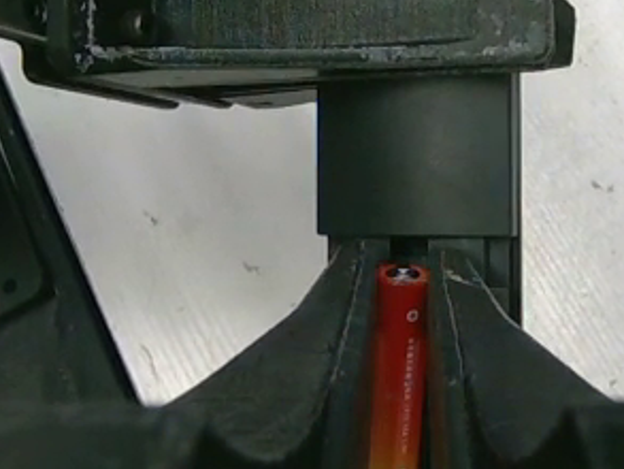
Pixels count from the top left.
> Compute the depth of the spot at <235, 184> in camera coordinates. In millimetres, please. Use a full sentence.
In this image, the depth of the spot at <235, 184> is roughly 387 mm.
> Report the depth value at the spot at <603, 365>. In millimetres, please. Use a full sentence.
From where the picture was taken, the spot at <603, 365> is about 333 mm away.
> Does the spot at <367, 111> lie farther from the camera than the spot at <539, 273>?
No
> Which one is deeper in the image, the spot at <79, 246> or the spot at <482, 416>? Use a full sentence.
For the spot at <482, 416> versus the spot at <79, 246>, the deeper object is the spot at <79, 246>.
